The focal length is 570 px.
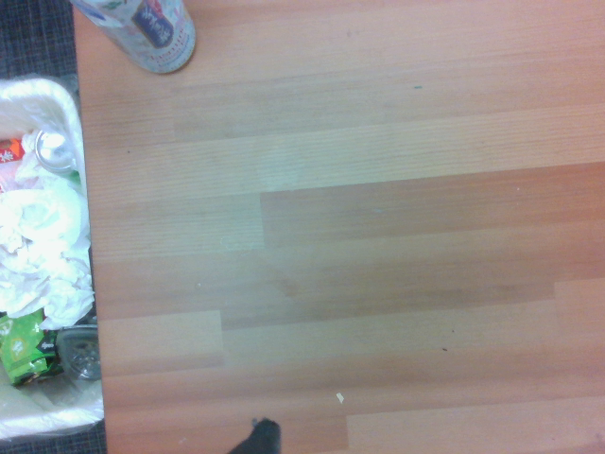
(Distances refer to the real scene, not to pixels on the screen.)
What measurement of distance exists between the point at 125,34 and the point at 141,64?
6.0 cm

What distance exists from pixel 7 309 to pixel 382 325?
44.2 cm

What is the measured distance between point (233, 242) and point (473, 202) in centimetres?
18.8

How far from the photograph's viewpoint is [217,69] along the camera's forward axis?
0.449 m

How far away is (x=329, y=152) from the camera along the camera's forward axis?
44.6cm

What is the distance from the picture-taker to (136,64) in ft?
1.476

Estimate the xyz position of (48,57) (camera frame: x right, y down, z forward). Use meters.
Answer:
(-0.412, -0.265, 0.936)

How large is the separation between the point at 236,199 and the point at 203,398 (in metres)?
0.155

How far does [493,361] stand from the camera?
438mm

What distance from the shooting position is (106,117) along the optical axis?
17.71 inches

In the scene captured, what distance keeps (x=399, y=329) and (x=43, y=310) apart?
1.472 ft

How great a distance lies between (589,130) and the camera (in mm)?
443

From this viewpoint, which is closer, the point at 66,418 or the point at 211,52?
the point at 211,52

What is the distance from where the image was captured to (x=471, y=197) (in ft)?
1.452

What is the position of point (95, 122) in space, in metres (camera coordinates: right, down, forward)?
(-0.163, -0.077, 0.450)

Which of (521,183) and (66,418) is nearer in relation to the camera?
(521,183)

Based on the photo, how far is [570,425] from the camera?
436 mm

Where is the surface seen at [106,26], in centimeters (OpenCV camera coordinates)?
(-12.1, -12.0, 35.4)

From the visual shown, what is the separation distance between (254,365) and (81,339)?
1.126ft

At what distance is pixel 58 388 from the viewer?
27.51 inches
